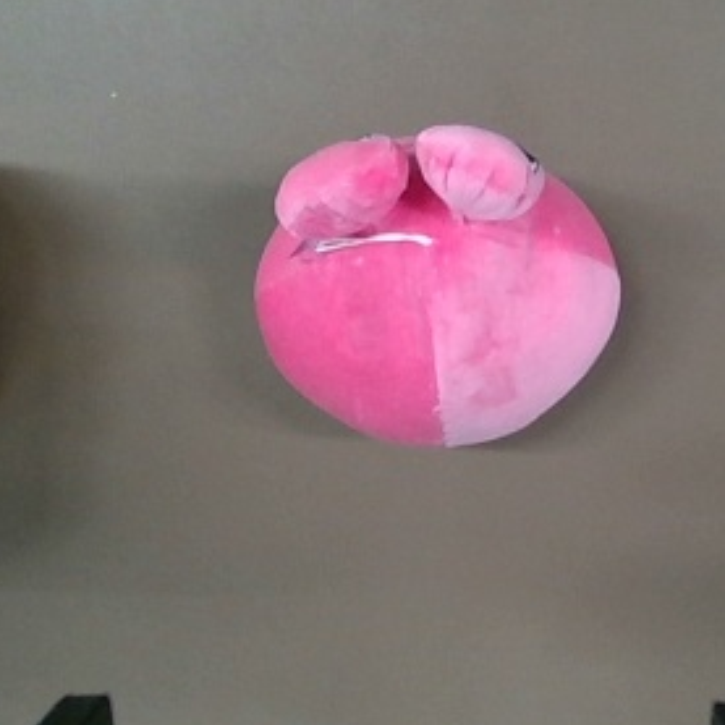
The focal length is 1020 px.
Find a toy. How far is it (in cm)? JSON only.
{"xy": [435, 276], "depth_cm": 45.9}
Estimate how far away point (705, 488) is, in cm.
62.1
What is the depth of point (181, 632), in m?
0.648
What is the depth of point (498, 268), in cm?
46.9
